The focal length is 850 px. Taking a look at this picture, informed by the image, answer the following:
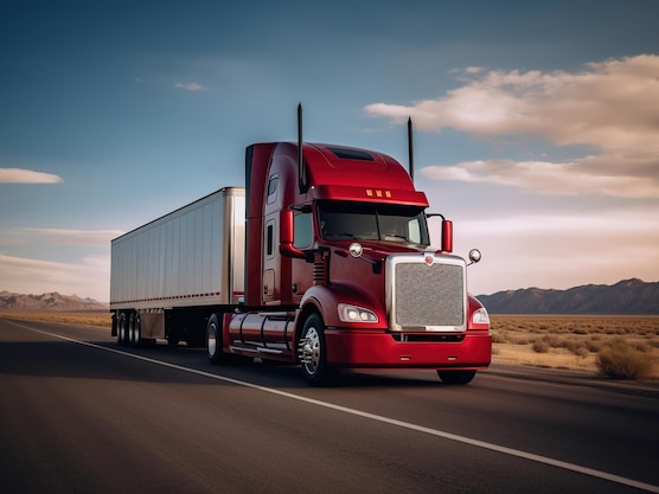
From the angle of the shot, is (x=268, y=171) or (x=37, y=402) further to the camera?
(x=268, y=171)

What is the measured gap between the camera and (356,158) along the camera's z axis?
615 inches

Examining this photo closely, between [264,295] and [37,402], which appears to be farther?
[264,295]

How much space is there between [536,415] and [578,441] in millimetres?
1966

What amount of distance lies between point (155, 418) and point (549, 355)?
825 inches

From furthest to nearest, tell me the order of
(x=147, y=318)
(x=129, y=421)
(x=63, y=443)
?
1. (x=147, y=318)
2. (x=129, y=421)
3. (x=63, y=443)

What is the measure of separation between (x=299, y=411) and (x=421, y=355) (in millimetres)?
3218

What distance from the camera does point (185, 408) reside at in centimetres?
1089

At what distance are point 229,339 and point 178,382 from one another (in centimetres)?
393

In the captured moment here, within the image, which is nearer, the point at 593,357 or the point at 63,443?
the point at 63,443

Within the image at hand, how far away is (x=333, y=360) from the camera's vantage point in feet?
43.0

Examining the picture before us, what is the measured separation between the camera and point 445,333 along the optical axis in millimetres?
13331

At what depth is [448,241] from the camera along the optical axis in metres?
15.2

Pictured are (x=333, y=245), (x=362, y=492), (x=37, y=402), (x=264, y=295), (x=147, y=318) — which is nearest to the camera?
(x=362, y=492)

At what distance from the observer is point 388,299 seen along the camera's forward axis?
13044 mm

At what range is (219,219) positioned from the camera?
67.8ft

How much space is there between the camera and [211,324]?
64.9 ft

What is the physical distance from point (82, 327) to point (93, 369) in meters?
50.9

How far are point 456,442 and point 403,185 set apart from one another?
7.74 m

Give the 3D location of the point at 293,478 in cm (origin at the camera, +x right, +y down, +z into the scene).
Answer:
(-28, 178, 653)

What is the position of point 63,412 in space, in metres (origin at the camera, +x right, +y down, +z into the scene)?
(-3.30, 2.06, 10.52)

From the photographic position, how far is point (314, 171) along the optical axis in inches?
591

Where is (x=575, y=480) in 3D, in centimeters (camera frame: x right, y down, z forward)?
(189, 179, 648)
